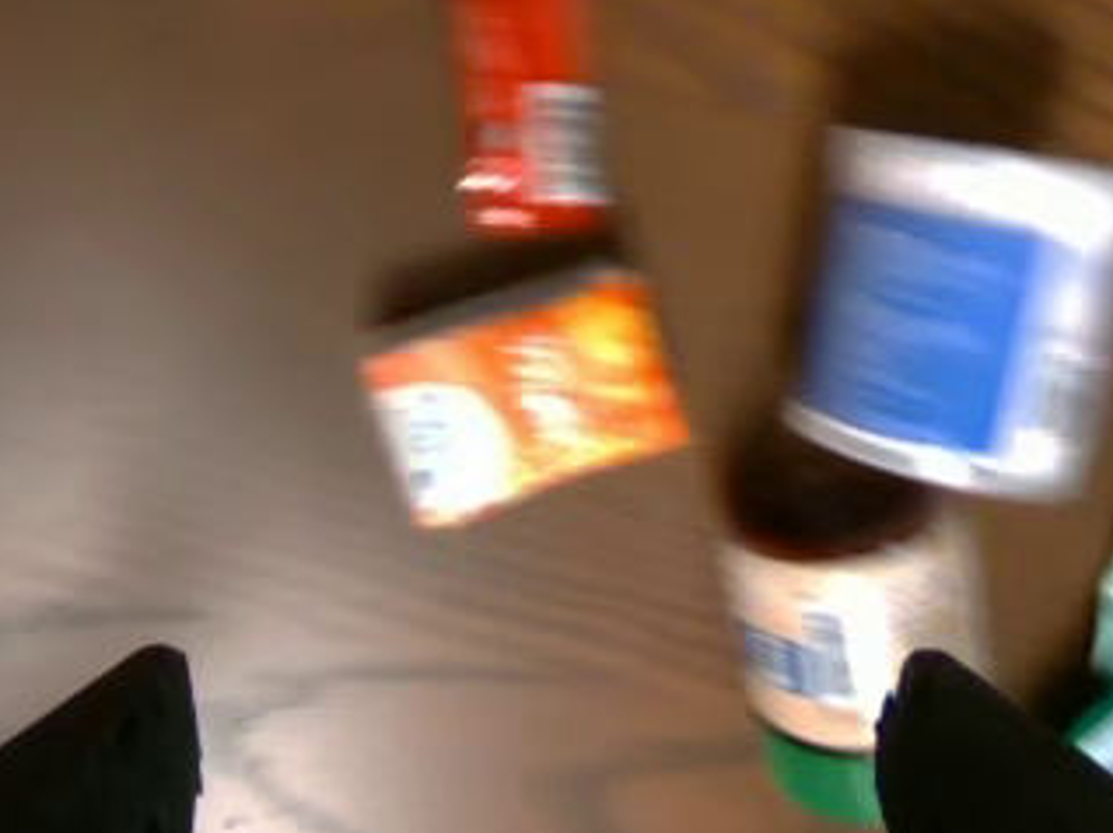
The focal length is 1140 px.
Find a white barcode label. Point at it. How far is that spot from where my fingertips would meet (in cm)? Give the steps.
Where the fingertips would meet: pixel (518, 714), depth ≈ 9.5 cm
White barcode label: pixel (565, 120), depth ≈ 30.9 cm
Ahead = object depth - fingertip depth = 30.9 - 9.5 = 21.4 cm
Right of the fingertips ≈ 1.1 cm
Down from the fingertips ≈ -8.6 cm
Total distance = √(ahead² + right² + down²) = √(21.4² + 1.1² + (-8.6)²) = 23.1 cm
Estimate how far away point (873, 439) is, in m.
0.290
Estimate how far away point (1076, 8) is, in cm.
34.4
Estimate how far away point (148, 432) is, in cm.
31.2
